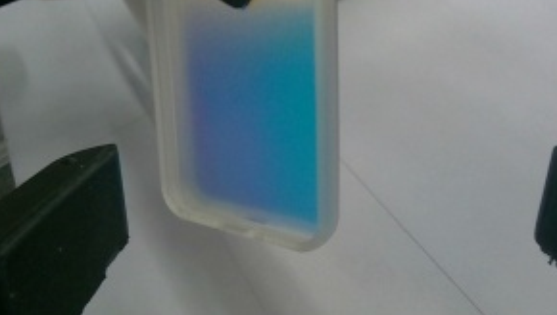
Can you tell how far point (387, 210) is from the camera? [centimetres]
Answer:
Its depth is about 25 centimetres.
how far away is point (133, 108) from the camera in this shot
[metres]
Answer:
About 0.34 metres from the camera.
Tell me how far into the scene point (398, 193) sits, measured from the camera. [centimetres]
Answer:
26 centimetres.
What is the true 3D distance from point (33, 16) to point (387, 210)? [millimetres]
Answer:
Roughly 407 millimetres.
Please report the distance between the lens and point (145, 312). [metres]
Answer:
It's roughly 0.24 metres from the lens.
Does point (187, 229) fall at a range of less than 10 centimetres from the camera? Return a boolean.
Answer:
false
